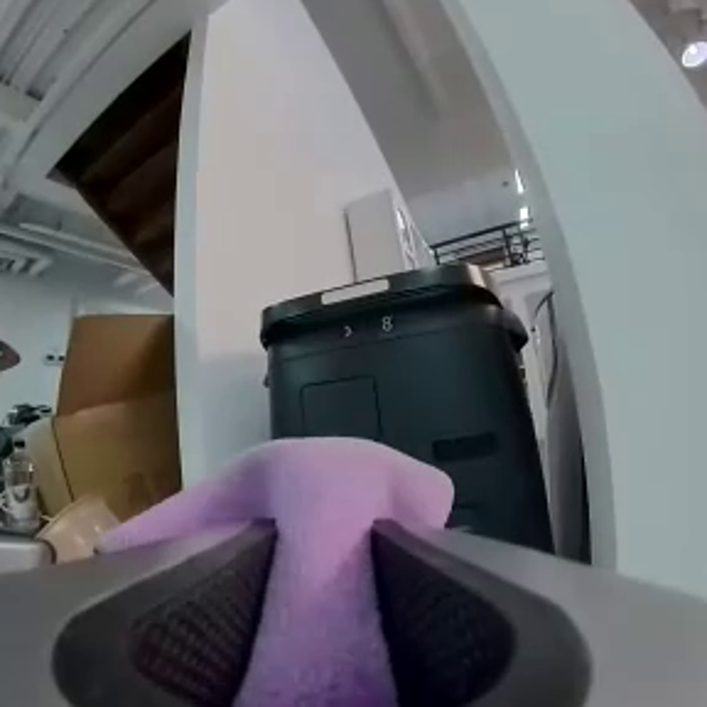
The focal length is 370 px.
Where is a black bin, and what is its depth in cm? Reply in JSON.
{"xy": [403, 362], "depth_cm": 66.2}
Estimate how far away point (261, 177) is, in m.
1.249
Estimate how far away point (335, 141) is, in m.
2.010
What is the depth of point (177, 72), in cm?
151.5
